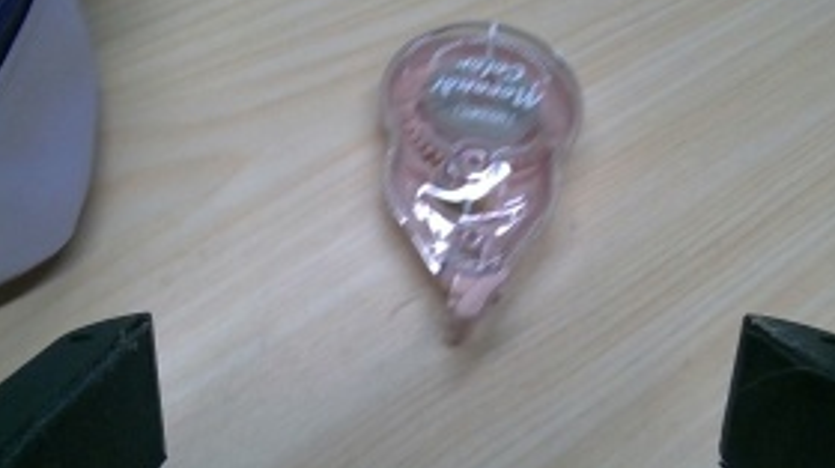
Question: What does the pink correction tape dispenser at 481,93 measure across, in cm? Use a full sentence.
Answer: To grasp the pink correction tape dispenser at 481,93, the gripper must open about 4.0cm.

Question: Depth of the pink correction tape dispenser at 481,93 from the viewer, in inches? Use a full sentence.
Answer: The estimated depth of the pink correction tape dispenser at 481,93 from the camera is 6.5in.

